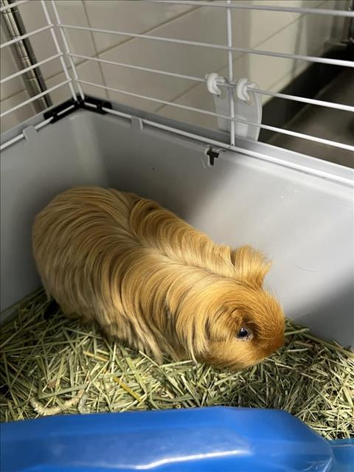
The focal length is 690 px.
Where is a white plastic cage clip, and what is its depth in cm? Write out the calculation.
Location: (240, 105)
Opposite edges: (214, 72), (257, 139)
Size in the image = √((257 - 214)² + (139 - 72)²) = 80 px
Real size ≈ 7.1 cm
Depth = focal length × real size / size in the image = 690 × 7.1 / 80 = 61.2 cm
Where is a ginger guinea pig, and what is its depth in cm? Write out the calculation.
Location: (154, 278)
Opposite edges: (35, 223), (282, 340)
Size in the image = √((282 - 35)² + (340 - 223)²) = 273 px
Real size ≈ 24.8 cm
Depth = focal length × real size / size in the image = 690 × 24.8 / 273 = 62.7 cm
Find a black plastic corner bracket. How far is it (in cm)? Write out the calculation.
Location: (77, 106)
Opposite edges: (43, 113), (109, 102)
Size in the image = √((109 - 43)² + (113 - 102)²) = 67 px
Real size ≈ 7.1 cm
Depth = focal length × real size / size in the image = 690 × 7.1 / 67 = 73.1 cm
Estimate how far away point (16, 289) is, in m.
0.752
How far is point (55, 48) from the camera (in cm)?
74.5
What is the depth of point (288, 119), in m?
0.962
